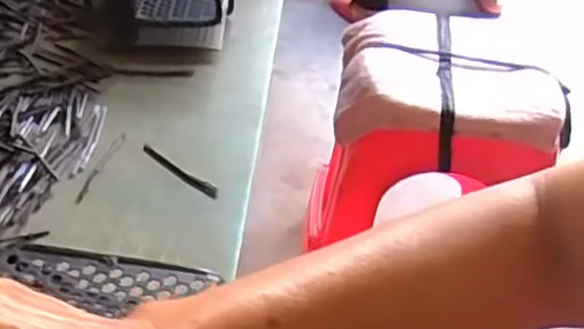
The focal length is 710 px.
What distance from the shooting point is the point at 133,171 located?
640 millimetres

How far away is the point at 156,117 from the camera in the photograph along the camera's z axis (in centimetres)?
70.5

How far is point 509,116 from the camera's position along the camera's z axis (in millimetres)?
994

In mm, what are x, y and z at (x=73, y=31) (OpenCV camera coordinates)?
(-259, -156, 827)

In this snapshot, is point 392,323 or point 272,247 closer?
point 392,323

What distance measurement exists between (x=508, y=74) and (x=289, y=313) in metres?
0.85

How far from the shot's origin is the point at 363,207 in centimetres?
106.3

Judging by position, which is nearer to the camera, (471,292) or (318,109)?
(471,292)

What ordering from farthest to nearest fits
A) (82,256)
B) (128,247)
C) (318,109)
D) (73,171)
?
(318,109) > (73,171) > (128,247) > (82,256)

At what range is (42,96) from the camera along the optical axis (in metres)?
0.71

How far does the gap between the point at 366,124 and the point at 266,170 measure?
0.59 metres

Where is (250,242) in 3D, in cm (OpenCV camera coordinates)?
(-8.6, 16.2, 145.8)

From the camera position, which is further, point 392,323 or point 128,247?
point 128,247

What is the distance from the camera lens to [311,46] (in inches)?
82.11

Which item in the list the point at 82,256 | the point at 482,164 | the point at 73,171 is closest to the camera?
the point at 82,256

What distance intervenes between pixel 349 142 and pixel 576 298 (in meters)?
0.70

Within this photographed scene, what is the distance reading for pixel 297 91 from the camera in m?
1.88

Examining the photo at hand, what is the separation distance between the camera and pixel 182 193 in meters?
0.62

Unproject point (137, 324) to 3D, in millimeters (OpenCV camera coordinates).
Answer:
(-65, 67, 297)

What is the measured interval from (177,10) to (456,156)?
471 millimetres

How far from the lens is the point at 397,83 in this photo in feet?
3.41

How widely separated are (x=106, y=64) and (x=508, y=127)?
1.808 ft

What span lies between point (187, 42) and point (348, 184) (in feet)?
1.21
